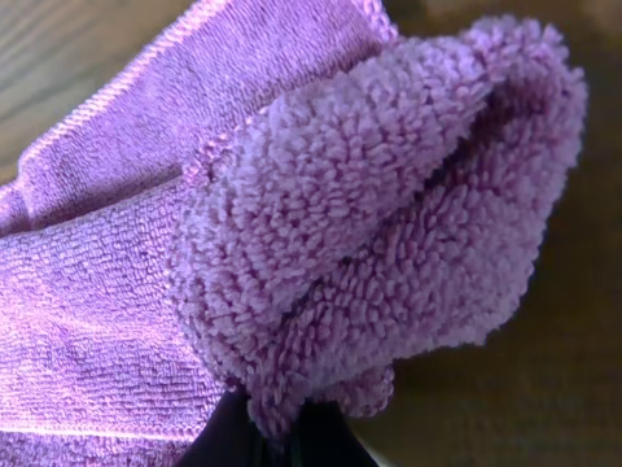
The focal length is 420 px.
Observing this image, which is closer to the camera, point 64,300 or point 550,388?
point 550,388

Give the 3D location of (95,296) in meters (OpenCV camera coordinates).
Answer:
(-0.062, 0.018, 0.116)

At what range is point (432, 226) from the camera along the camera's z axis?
0.074 m

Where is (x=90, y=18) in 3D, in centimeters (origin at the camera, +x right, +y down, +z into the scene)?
(-7.1, -6.9, 12.8)

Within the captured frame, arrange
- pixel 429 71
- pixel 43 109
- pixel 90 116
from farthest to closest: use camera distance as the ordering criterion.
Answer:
1. pixel 43 109
2. pixel 90 116
3. pixel 429 71

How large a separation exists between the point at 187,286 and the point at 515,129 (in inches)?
2.52

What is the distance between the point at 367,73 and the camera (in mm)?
74

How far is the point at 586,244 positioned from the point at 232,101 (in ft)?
0.254

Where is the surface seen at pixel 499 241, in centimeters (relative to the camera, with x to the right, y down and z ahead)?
(3.1, 0.1, 7.2)

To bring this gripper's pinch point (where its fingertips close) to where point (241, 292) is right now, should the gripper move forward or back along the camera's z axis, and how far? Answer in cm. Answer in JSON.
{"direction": "back", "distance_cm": 1.7}

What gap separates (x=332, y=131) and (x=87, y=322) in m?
0.099

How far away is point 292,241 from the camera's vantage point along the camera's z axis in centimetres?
7.7

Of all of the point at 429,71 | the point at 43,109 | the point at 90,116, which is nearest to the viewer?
the point at 429,71

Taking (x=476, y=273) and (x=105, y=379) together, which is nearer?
(x=476, y=273)

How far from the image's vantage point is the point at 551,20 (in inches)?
2.92

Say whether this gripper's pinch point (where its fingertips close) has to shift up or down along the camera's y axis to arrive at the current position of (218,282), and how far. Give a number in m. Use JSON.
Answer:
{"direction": "up", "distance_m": 0.025}

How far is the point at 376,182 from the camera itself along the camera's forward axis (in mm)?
75

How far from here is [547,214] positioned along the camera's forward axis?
7.1 centimetres

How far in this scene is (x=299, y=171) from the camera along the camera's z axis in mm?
75

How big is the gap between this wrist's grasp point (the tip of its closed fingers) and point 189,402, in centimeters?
3.0

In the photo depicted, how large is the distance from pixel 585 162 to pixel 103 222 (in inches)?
4.35

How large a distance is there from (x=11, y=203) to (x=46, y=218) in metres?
0.023

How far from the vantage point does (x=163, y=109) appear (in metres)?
0.108

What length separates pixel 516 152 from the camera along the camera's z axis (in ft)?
0.228

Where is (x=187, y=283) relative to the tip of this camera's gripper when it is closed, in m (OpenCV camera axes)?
(-0.016, -0.025, -0.013)

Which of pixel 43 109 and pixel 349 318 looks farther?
pixel 43 109

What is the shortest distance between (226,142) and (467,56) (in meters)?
0.055
